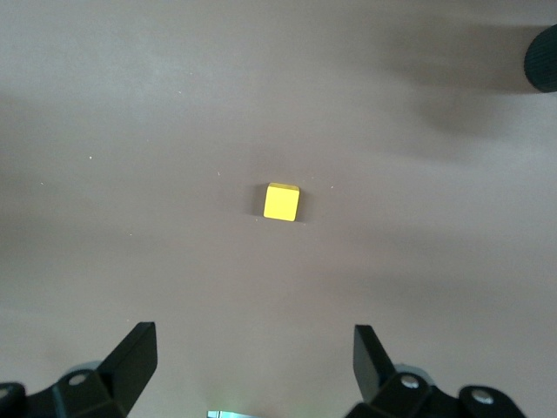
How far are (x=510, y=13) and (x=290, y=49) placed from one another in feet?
1.07

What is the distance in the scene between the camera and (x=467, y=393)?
0.10 meters

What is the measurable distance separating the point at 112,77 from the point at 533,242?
0.75 metres

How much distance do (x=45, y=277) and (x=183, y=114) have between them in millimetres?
399

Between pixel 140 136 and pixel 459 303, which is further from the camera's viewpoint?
pixel 459 303

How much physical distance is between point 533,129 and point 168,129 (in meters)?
0.58

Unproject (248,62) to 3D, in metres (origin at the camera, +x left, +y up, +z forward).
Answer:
(0.050, 0.229, 0.519)

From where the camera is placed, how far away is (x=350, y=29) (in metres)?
0.50

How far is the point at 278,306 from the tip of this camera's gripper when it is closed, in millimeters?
463

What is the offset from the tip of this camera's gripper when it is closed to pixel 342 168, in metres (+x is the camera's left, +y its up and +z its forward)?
(-0.112, 0.128, 0.389)

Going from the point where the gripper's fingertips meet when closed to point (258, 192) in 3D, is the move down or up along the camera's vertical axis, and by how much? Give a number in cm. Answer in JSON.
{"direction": "up", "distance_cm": 9.0}

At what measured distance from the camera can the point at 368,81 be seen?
0.52 metres

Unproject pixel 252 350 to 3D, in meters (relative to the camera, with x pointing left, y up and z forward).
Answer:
(0.053, -0.265, 0.635)

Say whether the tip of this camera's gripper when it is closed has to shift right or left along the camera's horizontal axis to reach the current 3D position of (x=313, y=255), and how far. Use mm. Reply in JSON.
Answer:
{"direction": "right", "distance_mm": 68}

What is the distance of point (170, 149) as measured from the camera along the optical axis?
55.5 cm

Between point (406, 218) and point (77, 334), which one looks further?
point (77, 334)

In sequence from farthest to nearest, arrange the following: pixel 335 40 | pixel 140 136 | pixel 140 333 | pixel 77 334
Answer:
1. pixel 77 334
2. pixel 140 136
3. pixel 335 40
4. pixel 140 333

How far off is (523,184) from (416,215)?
178mm

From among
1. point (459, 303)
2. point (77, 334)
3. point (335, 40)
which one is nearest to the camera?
point (335, 40)

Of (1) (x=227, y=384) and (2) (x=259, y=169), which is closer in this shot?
(2) (x=259, y=169)

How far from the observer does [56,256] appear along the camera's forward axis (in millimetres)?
606

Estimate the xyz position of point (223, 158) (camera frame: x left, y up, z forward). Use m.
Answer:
(0.095, 0.085, 0.556)

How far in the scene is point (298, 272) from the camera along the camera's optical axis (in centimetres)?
59.6

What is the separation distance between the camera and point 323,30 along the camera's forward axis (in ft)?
1.66

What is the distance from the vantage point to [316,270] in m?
0.59

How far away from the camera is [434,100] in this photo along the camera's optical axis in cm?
52.3

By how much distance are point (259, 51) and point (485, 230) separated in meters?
0.47
